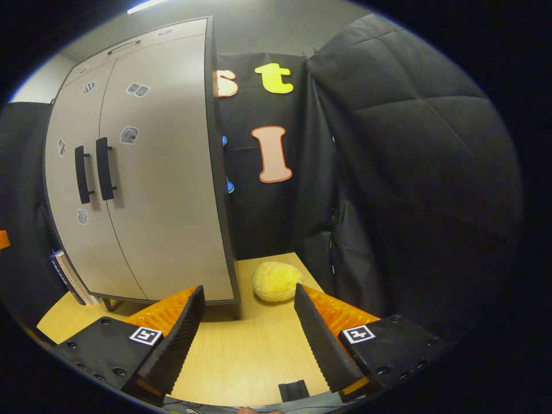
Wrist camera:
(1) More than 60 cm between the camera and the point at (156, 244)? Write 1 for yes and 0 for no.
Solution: 0
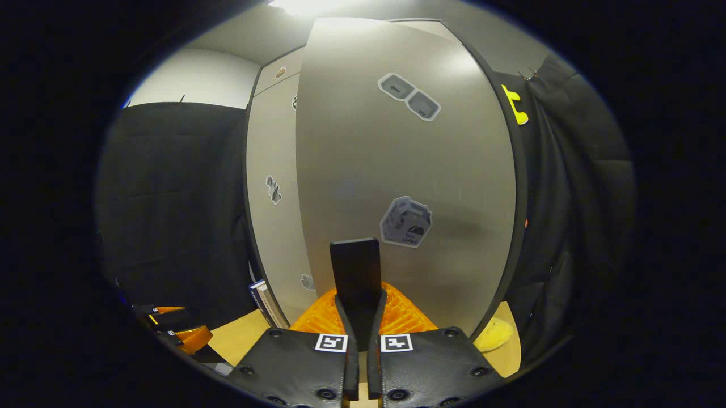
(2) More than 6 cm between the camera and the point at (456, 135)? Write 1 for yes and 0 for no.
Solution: 1
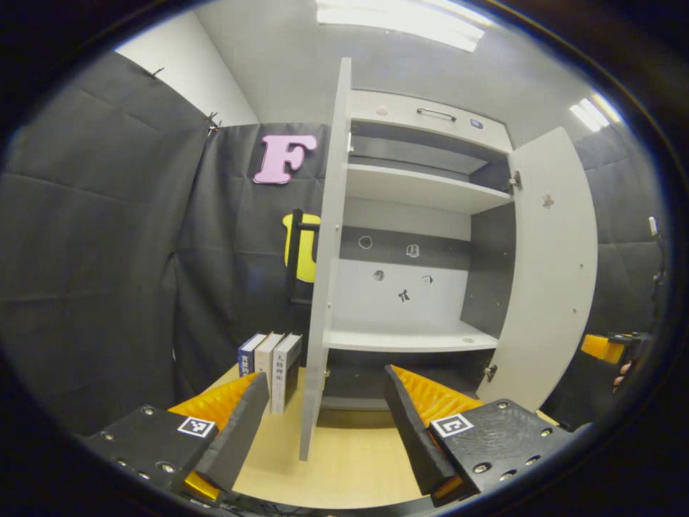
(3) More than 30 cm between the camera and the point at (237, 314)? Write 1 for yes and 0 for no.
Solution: 1
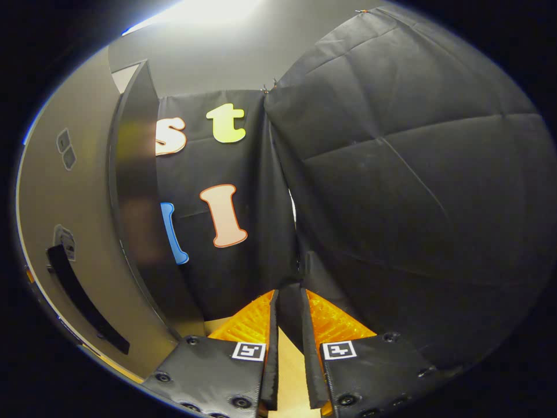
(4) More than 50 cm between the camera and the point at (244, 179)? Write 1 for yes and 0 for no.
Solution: 1
